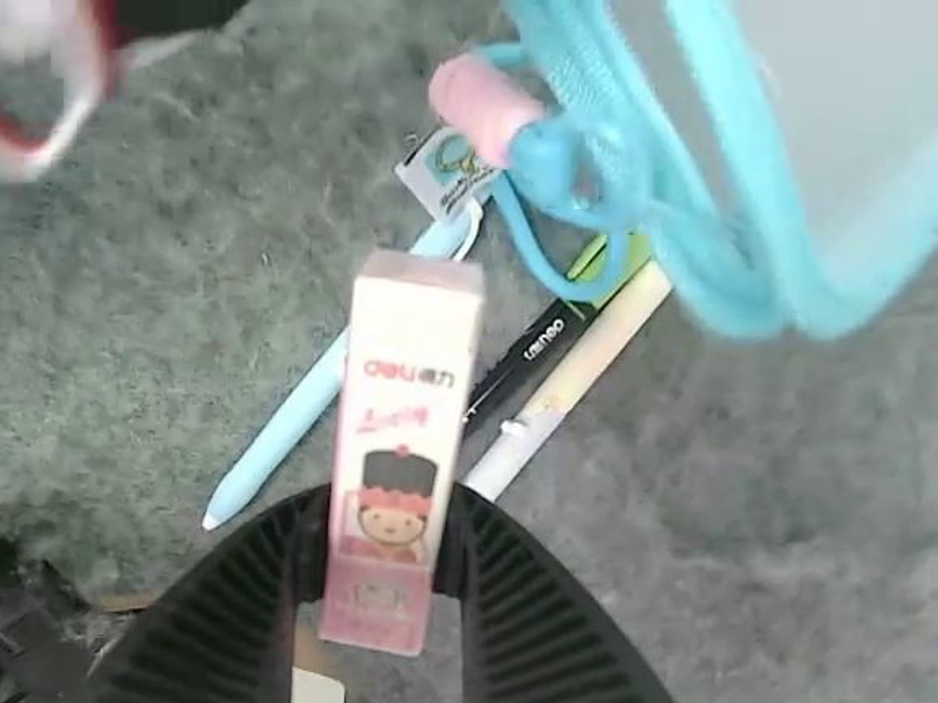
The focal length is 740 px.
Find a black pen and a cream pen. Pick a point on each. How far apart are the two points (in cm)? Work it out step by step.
Black pen: at (516, 372), depth ~ 24.1 cm
Cream pen: at (594, 369), depth ~ 23.8 cm
Offset across the image ~ 2.5 cm
Depth offset = 24.1 - 23.8 = 0.3 cm
Distance = sqrt(offset across the image**2 + depth offset**2) = sqrt(2.5**2 + 0.3**2) = 2.5 cm
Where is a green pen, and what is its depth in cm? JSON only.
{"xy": [594, 287], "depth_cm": 23.0}
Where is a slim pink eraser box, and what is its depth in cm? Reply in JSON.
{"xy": [395, 465], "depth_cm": 11.4}
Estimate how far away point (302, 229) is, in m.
0.23
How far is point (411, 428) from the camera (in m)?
0.11
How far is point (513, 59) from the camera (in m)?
0.22
